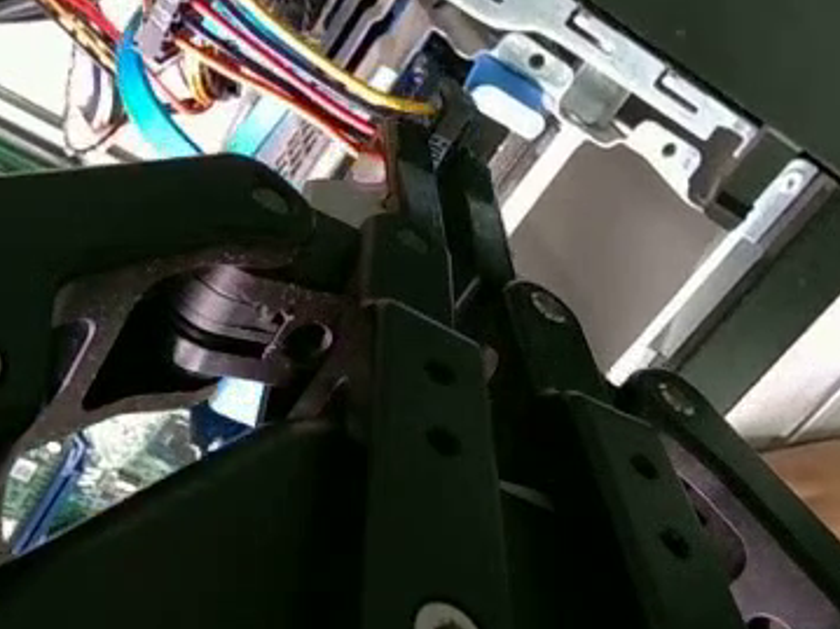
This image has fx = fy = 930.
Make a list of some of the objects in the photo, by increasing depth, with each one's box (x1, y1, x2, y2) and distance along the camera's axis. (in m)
1. blue flat cable: [117, 14, 204, 159], 0.177 m
2. green circuit board: [2, 412, 199, 538], 0.393 m
3. blue flat cable: [9, 435, 91, 557], 0.401 m

